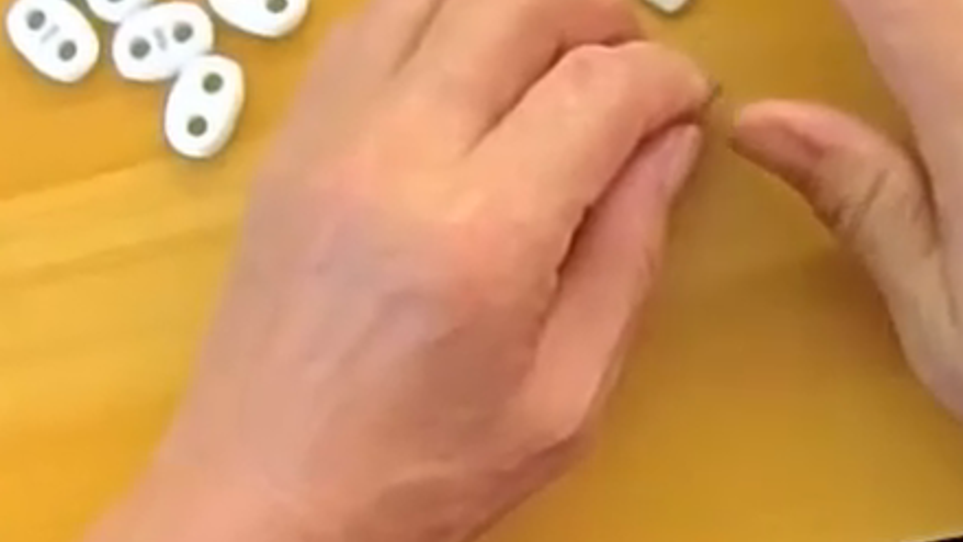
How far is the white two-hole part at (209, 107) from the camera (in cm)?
37.1
